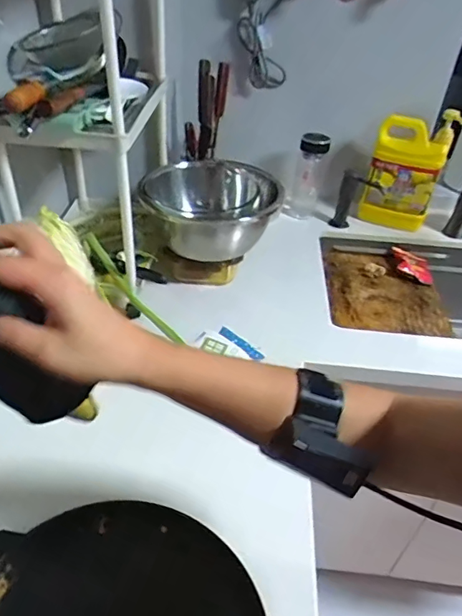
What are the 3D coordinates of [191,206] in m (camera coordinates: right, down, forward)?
(-0.074, -0.187, 0.923)

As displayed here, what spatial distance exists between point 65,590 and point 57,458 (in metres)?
0.17

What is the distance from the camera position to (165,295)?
0.85 m

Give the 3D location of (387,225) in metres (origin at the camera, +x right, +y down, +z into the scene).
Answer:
(0.353, -0.184, 1.153)

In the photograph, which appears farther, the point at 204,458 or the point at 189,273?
the point at 189,273

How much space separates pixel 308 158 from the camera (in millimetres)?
1079

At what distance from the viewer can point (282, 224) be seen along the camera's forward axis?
1.13 metres

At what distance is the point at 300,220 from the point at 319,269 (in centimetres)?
17.8

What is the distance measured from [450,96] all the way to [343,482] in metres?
1.31

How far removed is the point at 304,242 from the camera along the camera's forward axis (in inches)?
43.10

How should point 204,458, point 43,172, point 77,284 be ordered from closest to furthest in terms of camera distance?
point 77,284 → point 204,458 → point 43,172

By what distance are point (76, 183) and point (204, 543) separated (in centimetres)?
79.7

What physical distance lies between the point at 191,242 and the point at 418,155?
1.812ft

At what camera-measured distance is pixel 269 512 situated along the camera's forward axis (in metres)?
0.58

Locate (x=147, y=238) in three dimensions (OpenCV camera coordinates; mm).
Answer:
(-165, -135, 965)

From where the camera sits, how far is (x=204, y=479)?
60.0cm

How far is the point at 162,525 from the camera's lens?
498mm

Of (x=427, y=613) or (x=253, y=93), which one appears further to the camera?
(x=427, y=613)

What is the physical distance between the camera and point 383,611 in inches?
50.79

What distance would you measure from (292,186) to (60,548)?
0.92 metres

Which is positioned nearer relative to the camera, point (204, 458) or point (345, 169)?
point (204, 458)

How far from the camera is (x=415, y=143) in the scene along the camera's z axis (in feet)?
3.48

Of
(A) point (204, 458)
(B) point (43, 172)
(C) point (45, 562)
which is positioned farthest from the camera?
(B) point (43, 172)
